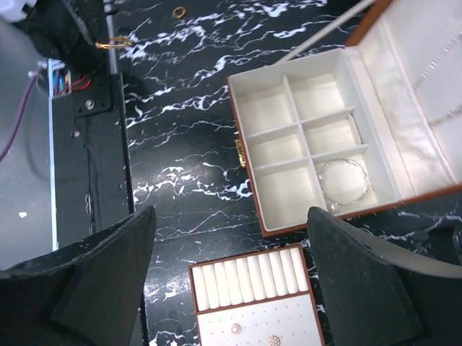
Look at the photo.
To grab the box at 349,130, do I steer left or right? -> Right.
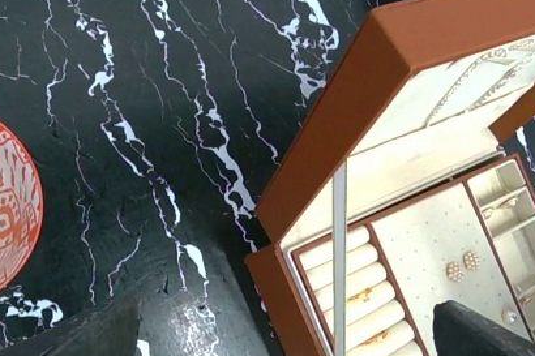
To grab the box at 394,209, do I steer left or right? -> Right.
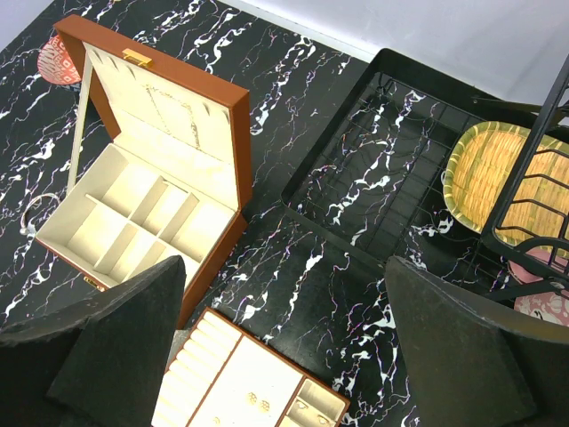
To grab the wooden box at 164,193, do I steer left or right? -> Left.
